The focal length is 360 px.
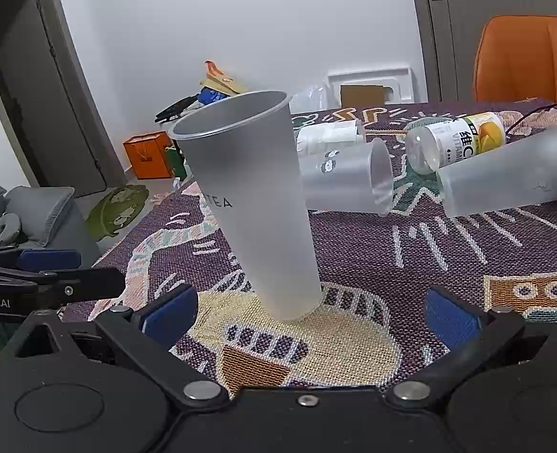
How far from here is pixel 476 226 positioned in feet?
1.076

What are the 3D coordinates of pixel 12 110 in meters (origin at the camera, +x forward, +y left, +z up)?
(2.426, 2.432, 0.969)

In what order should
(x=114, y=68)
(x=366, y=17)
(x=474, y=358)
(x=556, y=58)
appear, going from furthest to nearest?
(x=114, y=68), (x=366, y=17), (x=556, y=58), (x=474, y=358)

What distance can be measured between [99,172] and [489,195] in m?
3.075

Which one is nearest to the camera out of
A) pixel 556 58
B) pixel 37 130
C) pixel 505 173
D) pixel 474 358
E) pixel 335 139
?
pixel 474 358

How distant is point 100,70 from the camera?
2375 mm

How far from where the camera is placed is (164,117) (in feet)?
7.035

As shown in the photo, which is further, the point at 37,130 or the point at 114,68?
the point at 37,130

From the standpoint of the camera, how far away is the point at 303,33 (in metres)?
1.747

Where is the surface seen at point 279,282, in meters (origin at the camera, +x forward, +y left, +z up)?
(0.278, 0.000, -0.044)

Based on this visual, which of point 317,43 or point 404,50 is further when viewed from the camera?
point 317,43

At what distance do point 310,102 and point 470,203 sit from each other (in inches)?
63.00

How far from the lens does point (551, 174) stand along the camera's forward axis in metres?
0.279

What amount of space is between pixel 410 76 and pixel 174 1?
152.0cm

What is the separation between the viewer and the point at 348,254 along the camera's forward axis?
0.359 meters

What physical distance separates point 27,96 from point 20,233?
5.520 ft

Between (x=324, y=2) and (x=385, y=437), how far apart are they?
1969mm

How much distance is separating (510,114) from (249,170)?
0.529 meters

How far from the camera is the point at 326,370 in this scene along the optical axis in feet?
0.848

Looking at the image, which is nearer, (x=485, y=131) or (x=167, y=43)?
(x=485, y=131)

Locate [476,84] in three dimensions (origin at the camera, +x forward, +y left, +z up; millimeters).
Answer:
(695, -461, 330)

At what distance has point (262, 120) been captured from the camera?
20.0 centimetres

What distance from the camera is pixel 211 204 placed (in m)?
0.244
